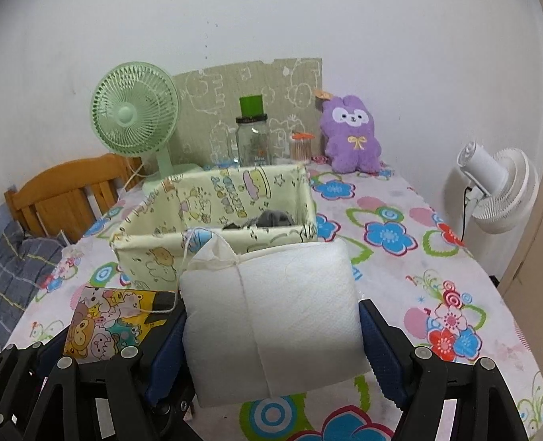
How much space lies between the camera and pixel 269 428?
132 mm

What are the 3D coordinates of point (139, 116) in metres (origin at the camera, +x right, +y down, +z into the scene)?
(-0.259, -0.209, 0.403)

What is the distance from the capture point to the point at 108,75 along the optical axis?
0.35 m

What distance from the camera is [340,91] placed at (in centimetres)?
57.3

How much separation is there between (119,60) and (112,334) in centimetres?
76.8

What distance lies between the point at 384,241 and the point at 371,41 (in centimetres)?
55.3

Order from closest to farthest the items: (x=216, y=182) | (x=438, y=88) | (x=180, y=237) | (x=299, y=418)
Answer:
(x=299, y=418) < (x=180, y=237) < (x=216, y=182) < (x=438, y=88)

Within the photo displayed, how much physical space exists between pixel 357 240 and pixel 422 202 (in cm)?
19.7

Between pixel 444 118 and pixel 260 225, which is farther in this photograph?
pixel 444 118

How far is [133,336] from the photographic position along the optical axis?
0.315 ft

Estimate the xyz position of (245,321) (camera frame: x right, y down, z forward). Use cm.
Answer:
(-1.1, 4.0, 9.1)

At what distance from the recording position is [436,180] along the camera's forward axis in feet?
2.22

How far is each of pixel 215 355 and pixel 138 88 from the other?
487 mm

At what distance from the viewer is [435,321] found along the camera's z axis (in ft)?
0.62

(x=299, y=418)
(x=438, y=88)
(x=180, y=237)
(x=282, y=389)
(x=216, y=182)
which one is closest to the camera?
(x=282, y=389)

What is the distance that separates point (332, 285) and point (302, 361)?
34 mm

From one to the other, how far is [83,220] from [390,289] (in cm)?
100.8

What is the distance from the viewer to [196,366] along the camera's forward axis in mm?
82

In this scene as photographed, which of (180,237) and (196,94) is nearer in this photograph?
(180,237)

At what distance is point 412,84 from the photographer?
0.54 m

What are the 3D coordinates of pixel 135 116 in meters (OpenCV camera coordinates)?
(-0.267, -0.210, 0.402)

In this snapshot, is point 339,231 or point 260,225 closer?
point 260,225

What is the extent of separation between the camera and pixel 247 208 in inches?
13.08
